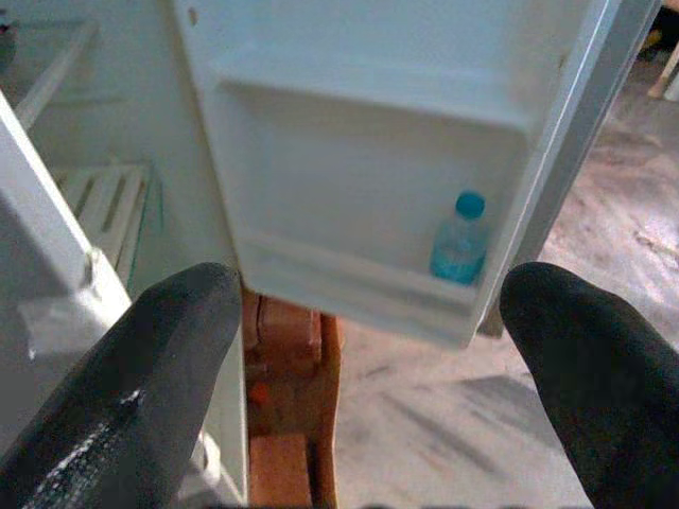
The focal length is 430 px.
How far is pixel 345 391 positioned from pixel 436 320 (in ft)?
1.29

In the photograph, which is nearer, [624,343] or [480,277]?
[624,343]

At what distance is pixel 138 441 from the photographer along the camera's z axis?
0.198 ft

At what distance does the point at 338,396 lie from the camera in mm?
851

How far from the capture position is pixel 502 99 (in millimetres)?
365

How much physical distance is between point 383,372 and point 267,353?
0.25 metres

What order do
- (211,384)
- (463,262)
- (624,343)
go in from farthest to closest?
(463,262), (211,384), (624,343)

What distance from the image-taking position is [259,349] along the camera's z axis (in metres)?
0.78

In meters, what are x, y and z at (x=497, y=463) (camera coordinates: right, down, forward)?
(0.275, 0.380, 0.776)

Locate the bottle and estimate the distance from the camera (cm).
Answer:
(459, 239), 46.0 cm

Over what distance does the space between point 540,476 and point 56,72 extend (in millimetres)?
904

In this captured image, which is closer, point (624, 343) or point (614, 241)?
point (624, 343)

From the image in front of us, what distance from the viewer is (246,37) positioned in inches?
17.25

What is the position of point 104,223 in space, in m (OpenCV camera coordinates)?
(-0.259, -0.033, 0.464)

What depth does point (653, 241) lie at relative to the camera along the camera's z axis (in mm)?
1193

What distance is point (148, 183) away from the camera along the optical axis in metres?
0.52

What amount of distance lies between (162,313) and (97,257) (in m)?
0.13

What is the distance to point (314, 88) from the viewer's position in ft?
1.29
